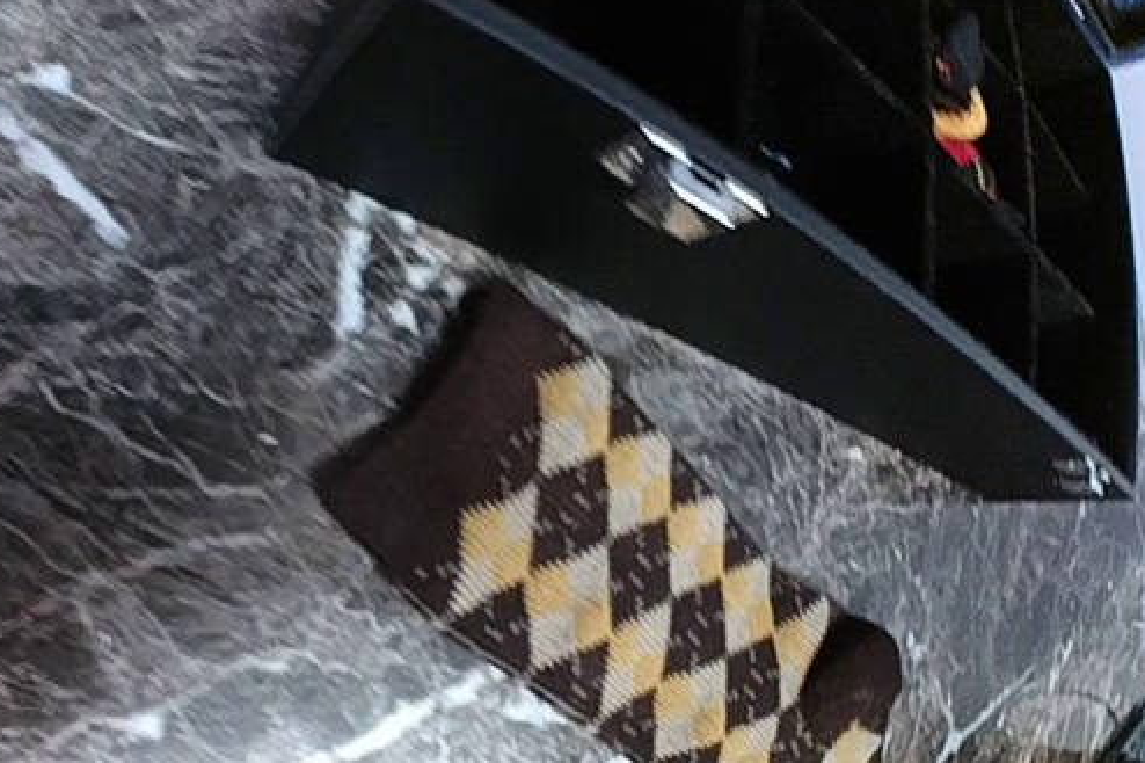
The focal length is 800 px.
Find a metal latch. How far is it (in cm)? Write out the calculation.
Location: (684, 198)
Opposite edges: (606, 146), (732, 229)
Size in pixels = √((732 - 606)² + (229 - 146)²) = 151 px
True size ≈ 2.7 cm
Depth = focal length · true size / size in pixels = 800 · 2.7 / 151 = 14.3 cm
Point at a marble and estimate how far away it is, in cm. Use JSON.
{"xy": [119, 680], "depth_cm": 14.2}
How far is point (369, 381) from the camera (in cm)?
17.9
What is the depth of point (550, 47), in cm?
11.9
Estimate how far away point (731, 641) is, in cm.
22.4
